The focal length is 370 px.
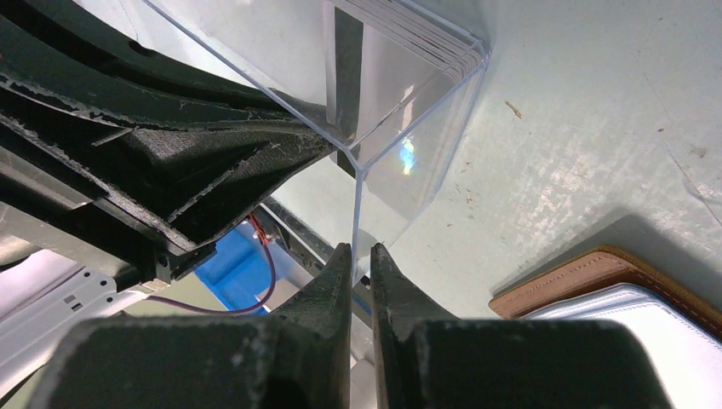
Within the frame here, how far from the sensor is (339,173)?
0.25 meters

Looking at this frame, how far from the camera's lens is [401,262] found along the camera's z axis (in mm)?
272

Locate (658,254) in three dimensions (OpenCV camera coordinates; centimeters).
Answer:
(9.6, 1.6, 11.8)

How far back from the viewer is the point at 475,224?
0.18 m

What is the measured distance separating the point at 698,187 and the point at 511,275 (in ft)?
0.32

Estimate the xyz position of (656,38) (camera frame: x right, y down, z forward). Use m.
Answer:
(0.067, -0.038, 0.083)

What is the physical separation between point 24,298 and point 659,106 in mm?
473

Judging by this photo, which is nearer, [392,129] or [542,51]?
[542,51]

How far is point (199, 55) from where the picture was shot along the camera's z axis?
29.1 cm

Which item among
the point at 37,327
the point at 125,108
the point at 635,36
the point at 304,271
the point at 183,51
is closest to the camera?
the point at 635,36

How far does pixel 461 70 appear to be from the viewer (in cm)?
11.1

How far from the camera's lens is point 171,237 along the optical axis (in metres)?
0.14

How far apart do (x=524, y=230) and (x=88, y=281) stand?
41.0 centimetres

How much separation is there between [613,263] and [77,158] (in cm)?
17.5

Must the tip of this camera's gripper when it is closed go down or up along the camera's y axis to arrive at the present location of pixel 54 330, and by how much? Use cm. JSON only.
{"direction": "down", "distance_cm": 10.0}

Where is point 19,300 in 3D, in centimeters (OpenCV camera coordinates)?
(-31.7, 8.6, 33.4)

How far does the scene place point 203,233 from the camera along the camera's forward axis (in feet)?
0.51

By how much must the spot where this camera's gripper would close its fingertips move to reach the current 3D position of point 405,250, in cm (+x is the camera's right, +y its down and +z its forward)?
(2.9, 1.3, 10.3)

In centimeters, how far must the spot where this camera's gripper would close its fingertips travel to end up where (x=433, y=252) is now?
8.8

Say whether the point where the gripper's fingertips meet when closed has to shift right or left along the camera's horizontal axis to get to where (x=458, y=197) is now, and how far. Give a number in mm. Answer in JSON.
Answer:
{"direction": "right", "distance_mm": 45}

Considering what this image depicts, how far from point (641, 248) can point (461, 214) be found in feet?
0.25

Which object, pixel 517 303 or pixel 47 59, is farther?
pixel 517 303

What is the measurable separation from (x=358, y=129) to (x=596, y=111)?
8.9 centimetres

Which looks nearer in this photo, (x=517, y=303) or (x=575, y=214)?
(x=575, y=214)

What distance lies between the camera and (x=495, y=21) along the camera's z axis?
107mm

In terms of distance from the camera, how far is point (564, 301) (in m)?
0.16

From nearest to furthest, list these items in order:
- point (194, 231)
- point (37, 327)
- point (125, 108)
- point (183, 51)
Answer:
1. point (125, 108)
2. point (194, 231)
3. point (183, 51)
4. point (37, 327)
